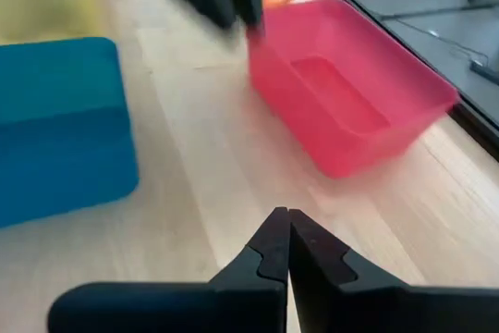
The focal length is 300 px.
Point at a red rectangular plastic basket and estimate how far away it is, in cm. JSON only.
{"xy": [356, 96], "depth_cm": 34.6}
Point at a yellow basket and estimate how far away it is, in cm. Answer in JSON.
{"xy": [13, 21], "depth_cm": 30.9}
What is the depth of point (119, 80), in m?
0.26
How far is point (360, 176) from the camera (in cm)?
28.0
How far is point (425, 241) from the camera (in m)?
0.25
